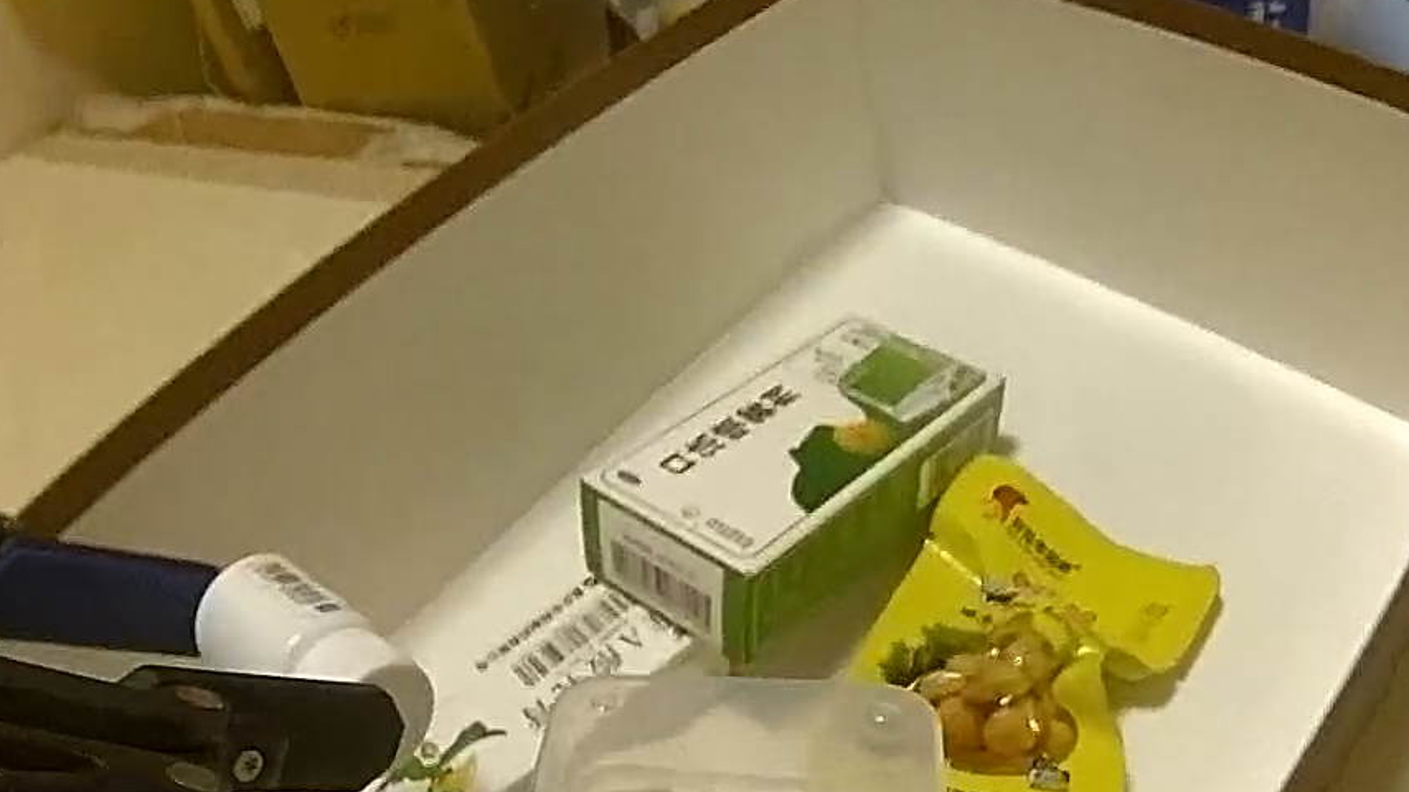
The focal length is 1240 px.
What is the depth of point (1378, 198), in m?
0.288
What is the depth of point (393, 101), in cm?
113.3
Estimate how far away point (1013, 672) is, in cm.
27.9
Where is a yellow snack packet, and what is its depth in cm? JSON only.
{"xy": [1018, 604], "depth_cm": 29.2}
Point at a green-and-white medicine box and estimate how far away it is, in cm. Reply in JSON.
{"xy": [797, 485], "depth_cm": 29.1}
